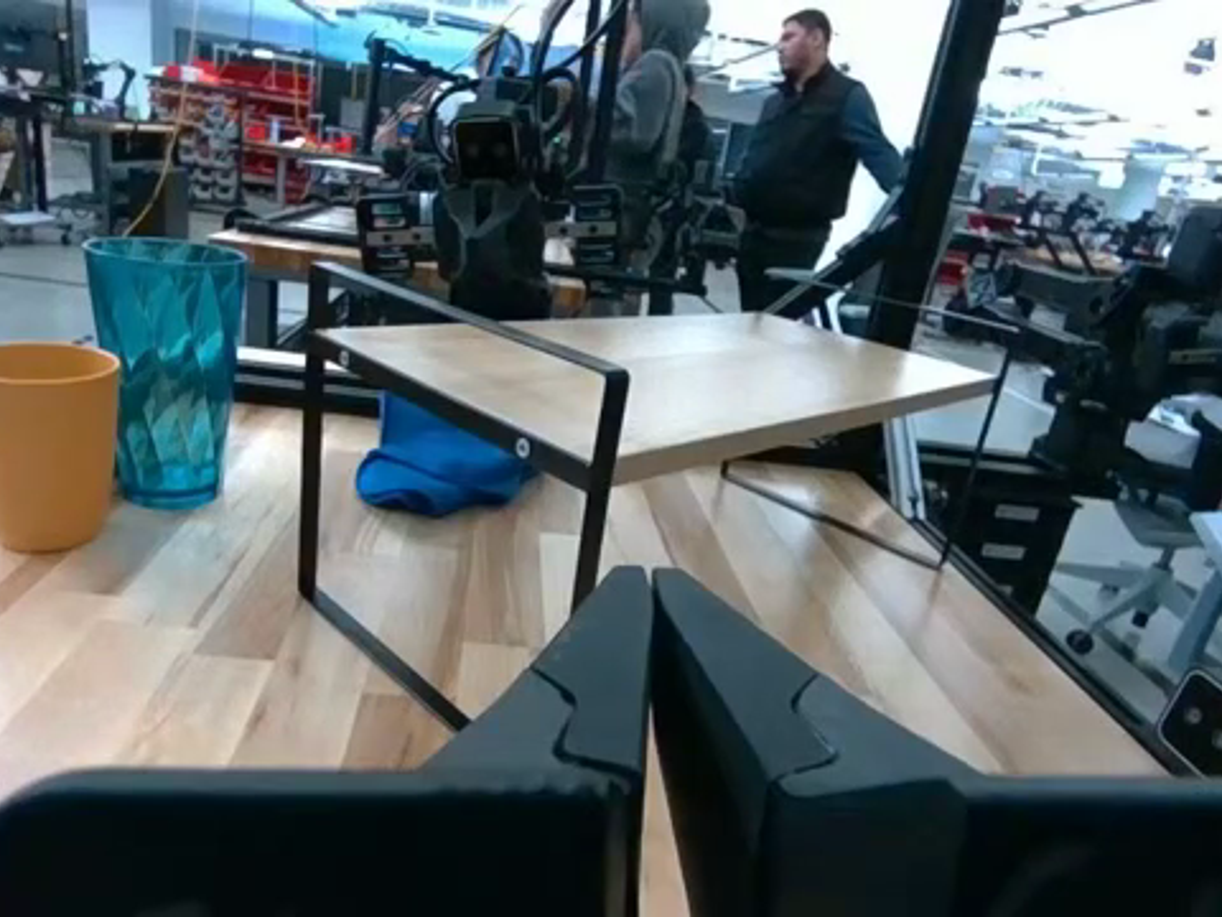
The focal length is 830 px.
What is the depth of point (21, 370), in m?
0.46
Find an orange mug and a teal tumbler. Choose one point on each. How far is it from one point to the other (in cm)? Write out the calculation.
Orange mug: pixel (34, 390), depth ≈ 40.9 cm
Teal tumbler: pixel (164, 281), depth ≈ 47.4 cm
Difference in the image plane ≈ 7.6 cm
Depth difference = 47.4 − 40.9 = 6.5 cm
Total distance = √(difference in the image plane² + depth difference²) = √(7.6² + 6.5²) = 10.0 cm
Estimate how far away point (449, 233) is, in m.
0.56
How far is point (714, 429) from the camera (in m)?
0.35
